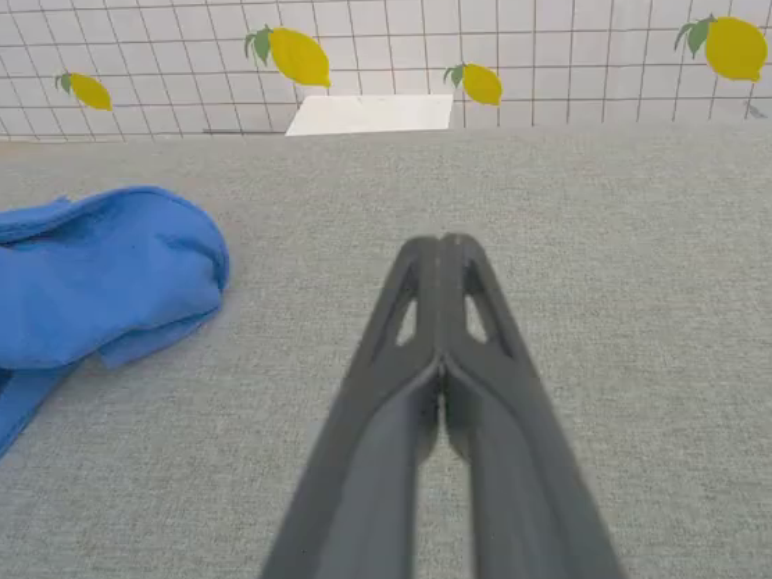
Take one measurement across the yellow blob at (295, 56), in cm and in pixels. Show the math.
True span ≈ 11.4 cm
Edges: (256, 32), (328, 76)
Apparent span = √((328 - 256)² + (76 - 32)²) = 84 px
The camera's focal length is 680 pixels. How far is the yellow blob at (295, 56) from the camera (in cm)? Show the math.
Distance = focal length × true span / apparent span = 680 × 11.4 / 84 = 92.3 cm
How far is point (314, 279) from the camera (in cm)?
31.7
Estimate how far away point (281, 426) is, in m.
0.252
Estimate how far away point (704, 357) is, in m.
0.262
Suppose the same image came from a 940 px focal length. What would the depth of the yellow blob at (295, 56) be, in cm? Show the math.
Distance = focal length × true span / apparent span = 940 × 11.4 / 84 = 127.6 cm
